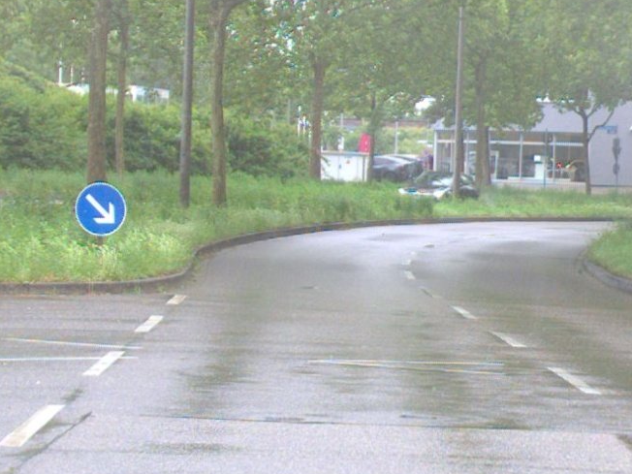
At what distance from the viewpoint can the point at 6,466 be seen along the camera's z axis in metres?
15.6

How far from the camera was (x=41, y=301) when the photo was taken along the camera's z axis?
109 ft

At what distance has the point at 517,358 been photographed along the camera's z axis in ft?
84.8

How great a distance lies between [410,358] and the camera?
25.5m

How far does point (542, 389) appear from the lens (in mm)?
22544

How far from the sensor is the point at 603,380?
2414 cm

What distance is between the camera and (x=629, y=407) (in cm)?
2103

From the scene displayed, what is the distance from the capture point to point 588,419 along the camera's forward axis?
66.6 ft
